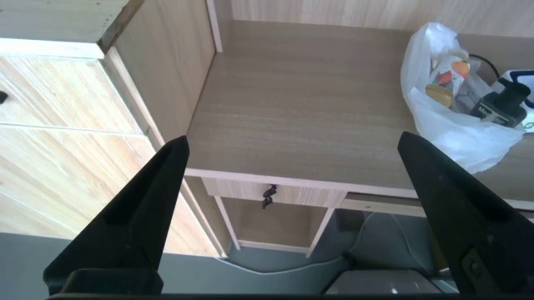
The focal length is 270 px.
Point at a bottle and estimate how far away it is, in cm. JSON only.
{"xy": [449, 74], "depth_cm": 53.3}
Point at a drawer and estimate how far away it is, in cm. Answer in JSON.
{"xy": [60, 90], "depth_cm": 31.7}
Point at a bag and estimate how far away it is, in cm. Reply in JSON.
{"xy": [476, 142], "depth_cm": 42.1}
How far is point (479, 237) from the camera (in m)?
0.080
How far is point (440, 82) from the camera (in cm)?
52.2
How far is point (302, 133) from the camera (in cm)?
52.4
